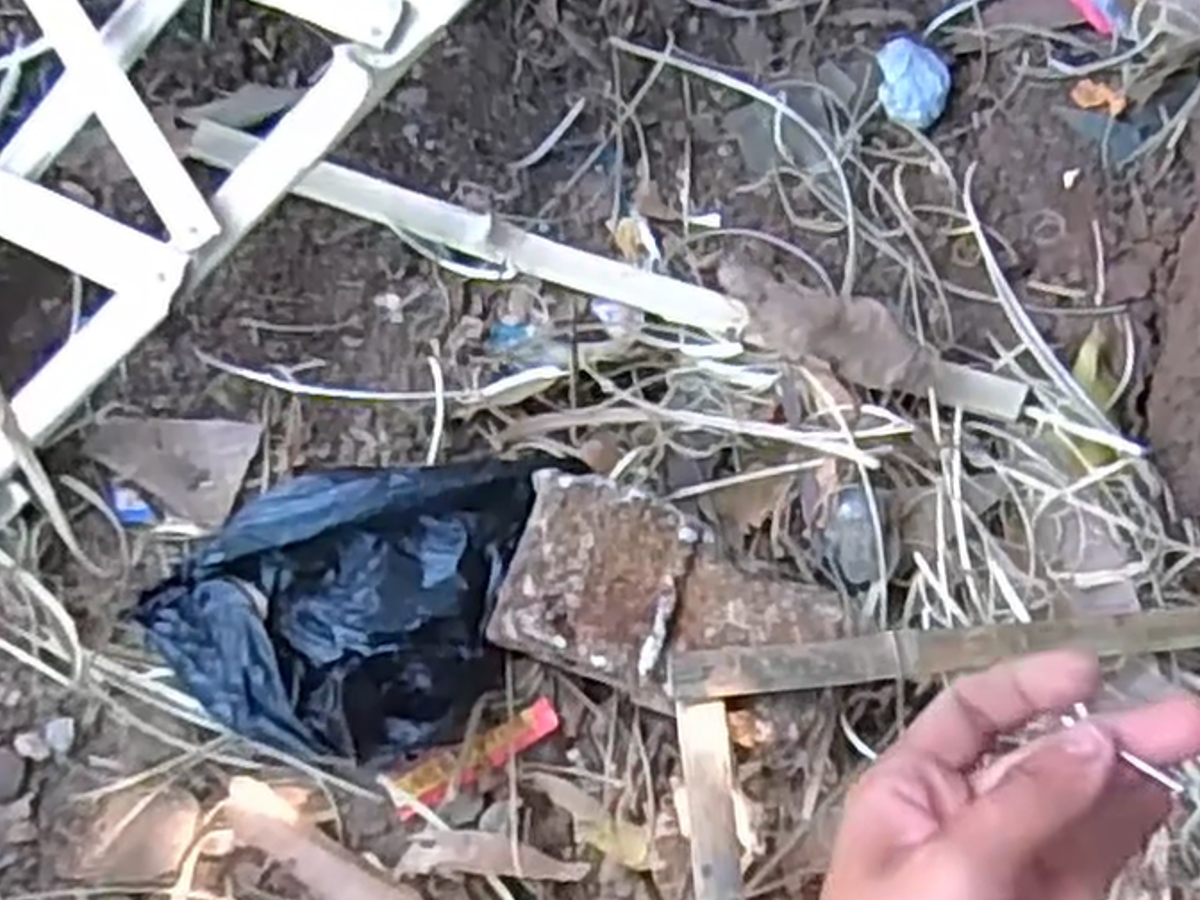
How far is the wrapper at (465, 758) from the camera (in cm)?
64.2
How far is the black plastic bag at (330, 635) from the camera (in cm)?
63.7
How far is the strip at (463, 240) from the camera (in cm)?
74.4
